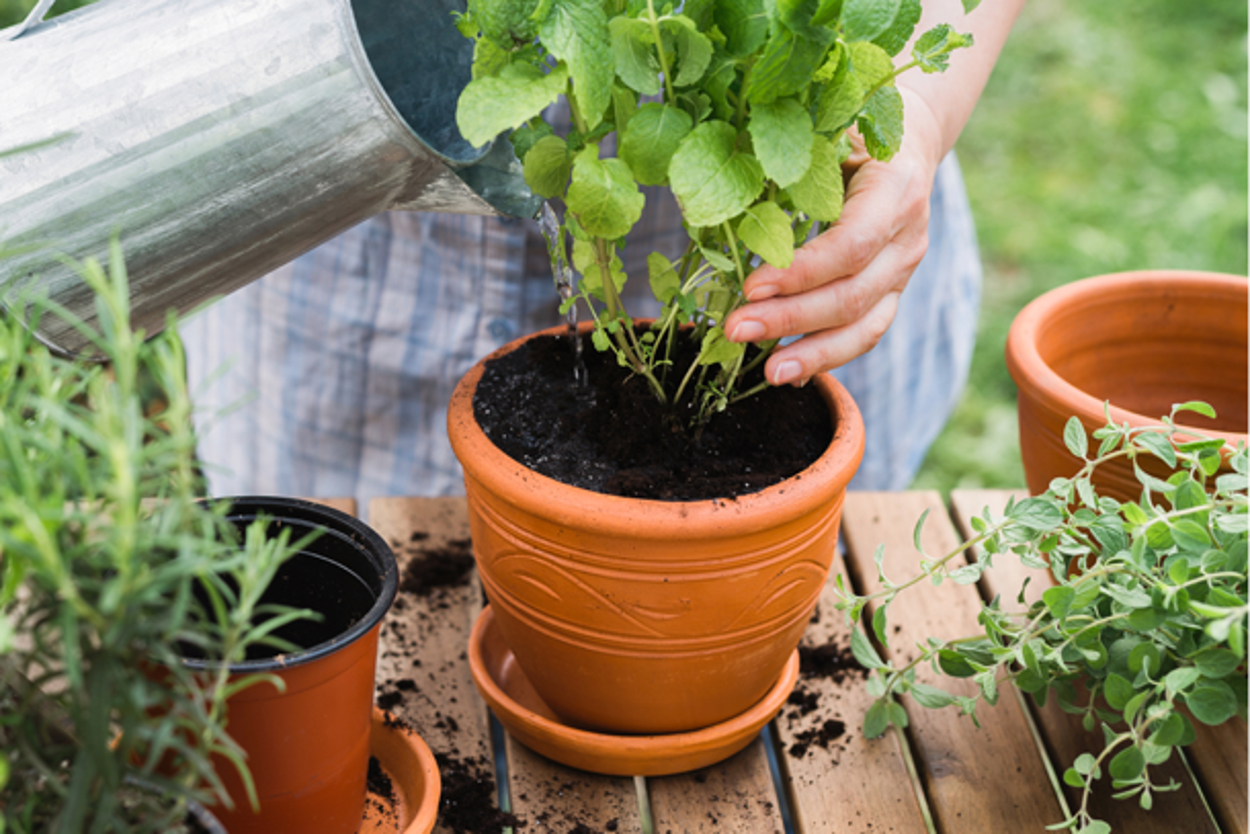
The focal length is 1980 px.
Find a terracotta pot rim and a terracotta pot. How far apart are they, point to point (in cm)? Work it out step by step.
Terracotta pot rim: pixel (654, 511), depth ≈ 79.6 cm
Terracotta pot: pixel (650, 580), depth ≈ 80.6 cm
Gap in the image plane ≈ 3.0 cm
Depth gap = 80.6 - 79.6 = 1.0 cm
Distance = sqrt(gap in the image plane^2 + depth gap^2) = sqrt(3.0^2 + 1.0^2) = 3.2 cm
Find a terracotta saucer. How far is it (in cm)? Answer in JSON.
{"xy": [609, 744], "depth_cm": 84.0}
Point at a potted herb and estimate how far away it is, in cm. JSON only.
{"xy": [744, 169], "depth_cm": 78.5}
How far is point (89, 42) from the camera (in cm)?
80.8
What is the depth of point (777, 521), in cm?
80.0
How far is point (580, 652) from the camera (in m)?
0.835
